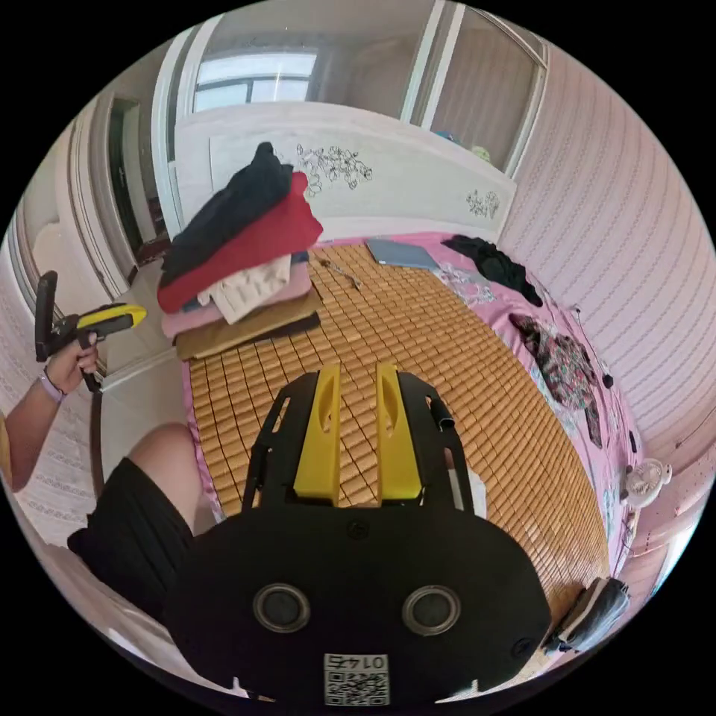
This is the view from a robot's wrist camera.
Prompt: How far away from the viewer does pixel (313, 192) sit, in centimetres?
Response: 51.7

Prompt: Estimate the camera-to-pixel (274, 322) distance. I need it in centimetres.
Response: 37.1

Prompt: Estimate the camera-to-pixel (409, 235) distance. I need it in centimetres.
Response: 81.6

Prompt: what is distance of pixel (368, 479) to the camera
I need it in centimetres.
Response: 29.3

